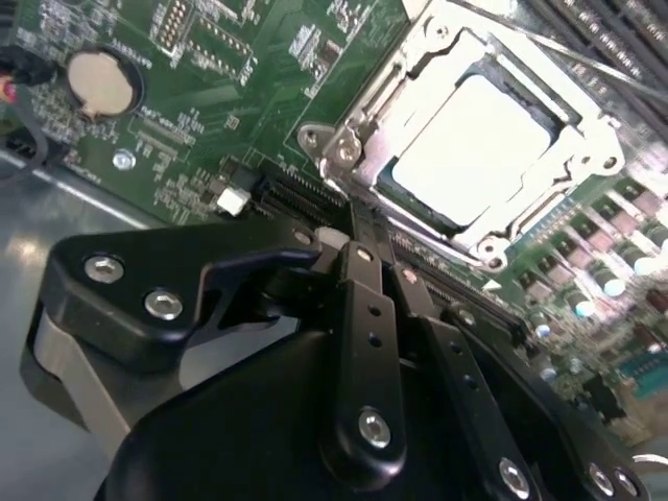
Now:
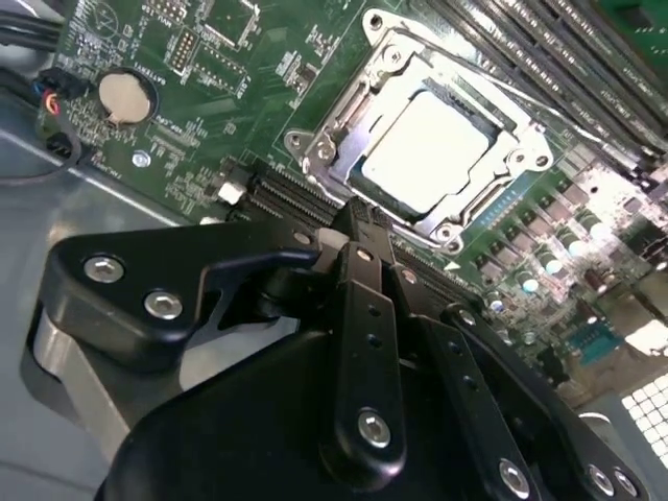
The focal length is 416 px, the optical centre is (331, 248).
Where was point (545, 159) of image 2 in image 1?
[613, 160]
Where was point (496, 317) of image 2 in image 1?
[538, 342]
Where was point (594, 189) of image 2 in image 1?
[666, 196]
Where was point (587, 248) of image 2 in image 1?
[654, 266]
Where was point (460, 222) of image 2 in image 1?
[507, 236]
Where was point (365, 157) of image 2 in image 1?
[397, 157]
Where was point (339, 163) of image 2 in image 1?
[365, 165]
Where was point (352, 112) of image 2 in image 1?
[383, 101]
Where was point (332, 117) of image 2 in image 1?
[358, 108]
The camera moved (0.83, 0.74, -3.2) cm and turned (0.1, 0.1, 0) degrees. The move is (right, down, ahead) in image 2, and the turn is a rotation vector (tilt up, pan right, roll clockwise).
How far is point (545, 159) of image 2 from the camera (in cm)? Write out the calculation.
Same point in image 1: (613, 160)
Lens distortion: small
With the camera's turn undone = (613, 160) rotated by (-0.1, -0.1, 0) degrees = (612, 161)
Shift in x = 612 − 545 = 67 px
Pixels from centre = 612 − 331 = 281 px
Depth = (focal length × move right − pixels from centre × move ahead) / shift = (416 × 0.83 − 281 × (-3.2)) / 67 = (345.28 − (-899.2)) / 67 = 1244.48 / 67 = 18.6 cm
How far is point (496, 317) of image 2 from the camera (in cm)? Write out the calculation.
Same point in image 1: (538, 342)
Lens distortion: small
With the camera's turn undone = (538, 342) rotated by (-0.1, -0.1, 0) degrees = (537, 343)
Shift in x = 537 − 496 = 41 px
Pixels from centre = 537 − 331 = 206 px
Depth = (focal length × move right − pixels from centre × move ahead) / shift = (416 × 0.83 − 206 × (-3.2)) / 41 = (345.28 − (-659.2)) / 41 = 1004.48 / 41 = 24.5 cm
